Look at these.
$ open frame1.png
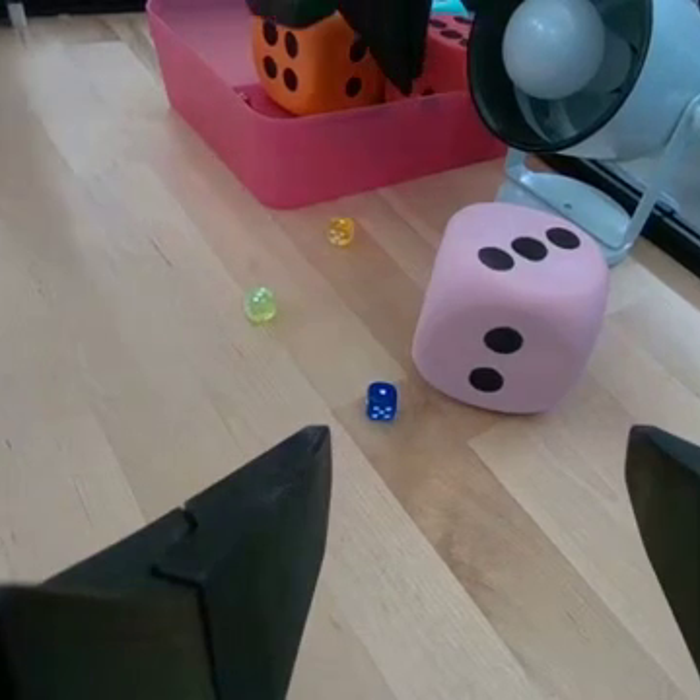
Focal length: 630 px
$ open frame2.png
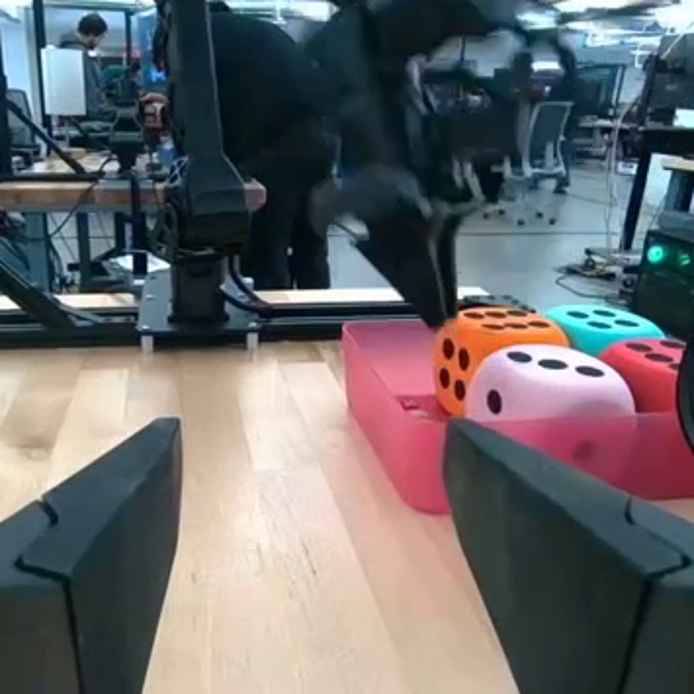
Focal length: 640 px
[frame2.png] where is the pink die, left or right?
right

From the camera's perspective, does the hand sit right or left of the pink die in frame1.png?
left

